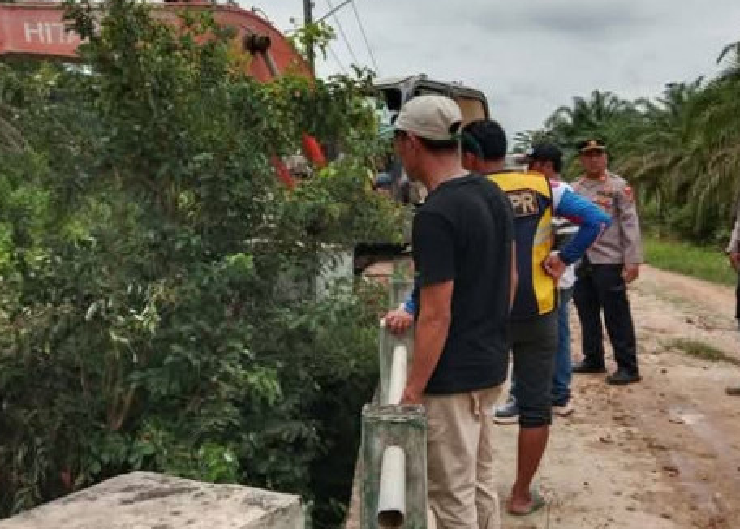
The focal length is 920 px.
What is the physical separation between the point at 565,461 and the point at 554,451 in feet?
0.57

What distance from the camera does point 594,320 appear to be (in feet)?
24.8

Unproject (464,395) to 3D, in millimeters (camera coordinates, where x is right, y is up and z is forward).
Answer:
(312, -431, 3090)

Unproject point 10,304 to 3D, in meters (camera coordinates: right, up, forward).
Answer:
(-1.66, -0.18, 4.17)

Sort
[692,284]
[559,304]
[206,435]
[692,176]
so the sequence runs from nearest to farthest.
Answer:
[206,435], [559,304], [692,284], [692,176]

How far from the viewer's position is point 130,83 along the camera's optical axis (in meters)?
4.10

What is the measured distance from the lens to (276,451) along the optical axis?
4084 mm

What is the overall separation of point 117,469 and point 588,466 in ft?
8.85

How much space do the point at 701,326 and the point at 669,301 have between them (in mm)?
2539

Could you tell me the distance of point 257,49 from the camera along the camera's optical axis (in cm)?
590

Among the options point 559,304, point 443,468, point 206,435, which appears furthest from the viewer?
point 559,304

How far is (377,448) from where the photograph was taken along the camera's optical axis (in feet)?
7.73

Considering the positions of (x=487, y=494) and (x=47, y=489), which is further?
(x=47, y=489)

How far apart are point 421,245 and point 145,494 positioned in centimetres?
121

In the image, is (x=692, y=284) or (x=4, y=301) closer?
(x=4, y=301)

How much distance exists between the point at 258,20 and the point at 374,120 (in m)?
1.51

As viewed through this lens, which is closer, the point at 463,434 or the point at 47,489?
the point at 463,434

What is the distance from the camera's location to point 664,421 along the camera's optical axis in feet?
20.8

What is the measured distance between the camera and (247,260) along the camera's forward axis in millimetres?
3962

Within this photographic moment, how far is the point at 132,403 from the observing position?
4056 millimetres

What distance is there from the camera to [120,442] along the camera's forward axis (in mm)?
3819

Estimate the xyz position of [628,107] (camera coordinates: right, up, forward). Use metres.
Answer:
(13.75, 8.36, 49.64)

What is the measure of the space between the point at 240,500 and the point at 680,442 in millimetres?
4480
